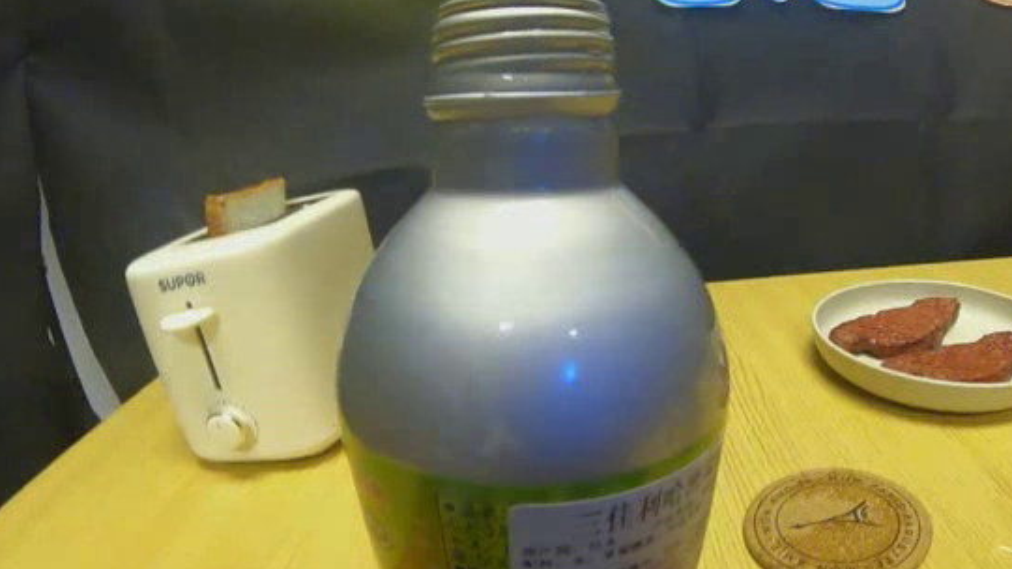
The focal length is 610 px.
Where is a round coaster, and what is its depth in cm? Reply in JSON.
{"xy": [833, 515], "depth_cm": 25.2}
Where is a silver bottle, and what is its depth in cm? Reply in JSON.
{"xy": [534, 365], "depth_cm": 7.3}
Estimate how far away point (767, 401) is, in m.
0.368
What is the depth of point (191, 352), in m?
0.330
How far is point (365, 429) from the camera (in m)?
0.082
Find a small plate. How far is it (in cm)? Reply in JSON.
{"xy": [990, 309], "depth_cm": 41.0}
